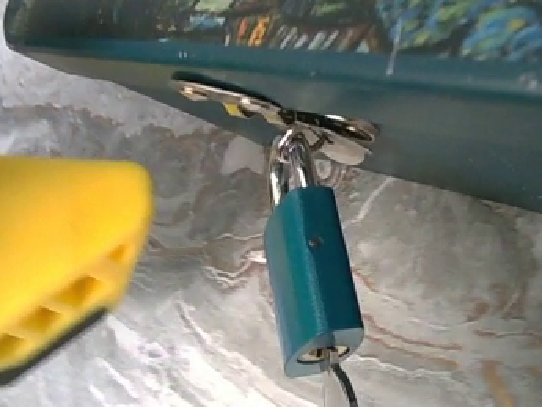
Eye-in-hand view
Prompt: How far does the camera sit from the blue padlock @ (x=310, y=278)? [metres] Number only.
Response: 0.091

Prompt: What is the direct line distance between the blue padlock @ (x=310, y=278) and the metal hasp @ (x=289, y=120)? [metres] Number only.
Response: 0.028

Prompt: distance camera the metal hasp @ (x=289, y=120)
[metres] Number only.
Response: 0.103

Prompt: How much farther from the viewer is the point at (x=129, y=242) than the point at (x=523, y=326)? [metres] Number only.
Response: 0.032

Prompt: need distance the point at (x=249, y=153) to the point at (x=379, y=49)
[metres] Number only.
Response: 0.126

